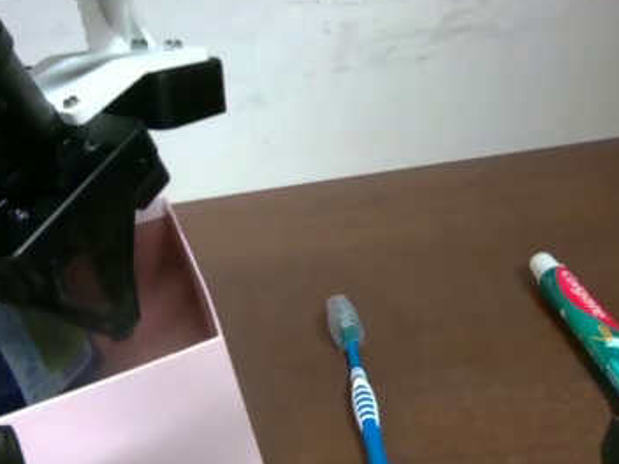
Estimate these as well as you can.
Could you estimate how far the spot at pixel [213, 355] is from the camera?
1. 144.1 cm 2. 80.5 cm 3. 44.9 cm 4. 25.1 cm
4.
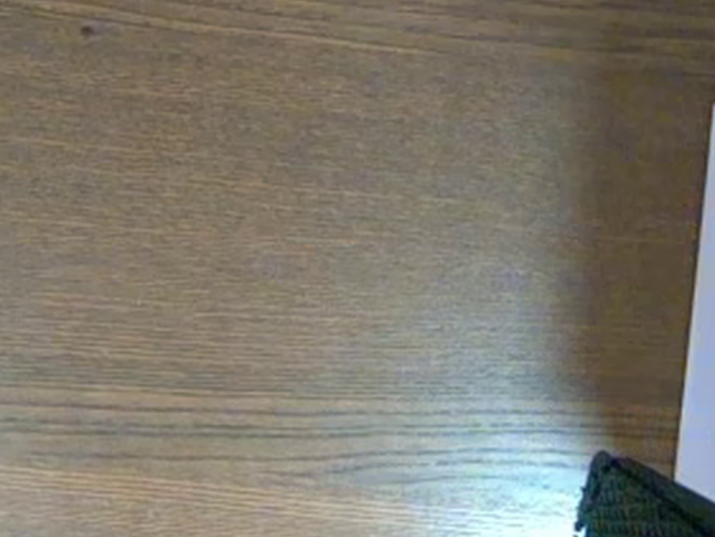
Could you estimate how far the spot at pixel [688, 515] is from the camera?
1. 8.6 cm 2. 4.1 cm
1.
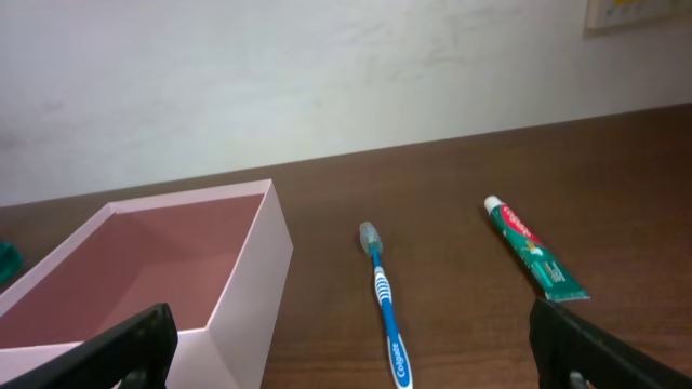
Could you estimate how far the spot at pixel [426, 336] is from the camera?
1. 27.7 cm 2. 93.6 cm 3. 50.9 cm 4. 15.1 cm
1.
